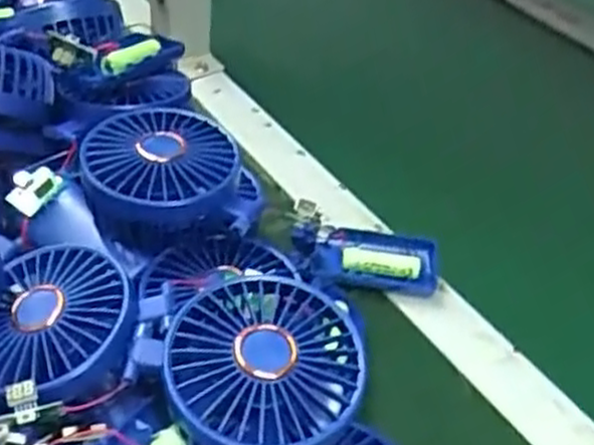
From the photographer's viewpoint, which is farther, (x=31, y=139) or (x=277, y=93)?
(x=277, y=93)

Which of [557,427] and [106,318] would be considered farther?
[557,427]

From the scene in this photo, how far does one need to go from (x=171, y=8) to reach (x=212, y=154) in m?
0.291

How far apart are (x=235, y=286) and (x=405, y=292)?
0.547 feet

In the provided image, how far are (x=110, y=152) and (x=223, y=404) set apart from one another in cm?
17.1

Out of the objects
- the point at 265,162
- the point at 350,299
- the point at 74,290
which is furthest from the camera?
the point at 265,162

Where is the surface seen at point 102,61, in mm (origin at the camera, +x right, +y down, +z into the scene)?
(-121, -100, 480)

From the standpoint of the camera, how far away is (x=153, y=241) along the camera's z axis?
0.439 metres

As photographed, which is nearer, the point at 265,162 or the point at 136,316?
the point at 136,316

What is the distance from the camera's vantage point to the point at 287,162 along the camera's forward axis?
59.3 centimetres

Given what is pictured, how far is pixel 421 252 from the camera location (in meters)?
0.521

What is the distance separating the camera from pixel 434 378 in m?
0.455

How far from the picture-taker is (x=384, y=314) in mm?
490

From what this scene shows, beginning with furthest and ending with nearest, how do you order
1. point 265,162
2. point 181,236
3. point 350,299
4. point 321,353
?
point 265,162, point 350,299, point 181,236, point 321,353

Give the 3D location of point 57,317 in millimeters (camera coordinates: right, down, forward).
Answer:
(-113, 45, 362)

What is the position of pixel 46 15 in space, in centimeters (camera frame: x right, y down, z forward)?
(-16.0, -13.2, 49.1)

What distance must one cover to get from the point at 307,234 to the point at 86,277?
17.4 centimetres

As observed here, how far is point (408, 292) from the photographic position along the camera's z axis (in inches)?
19.61

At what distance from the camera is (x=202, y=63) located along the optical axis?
666mm

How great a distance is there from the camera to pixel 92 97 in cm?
47.3

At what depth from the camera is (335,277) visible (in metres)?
0.494

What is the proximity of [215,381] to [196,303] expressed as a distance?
0.135 feet

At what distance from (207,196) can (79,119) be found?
0.376ft
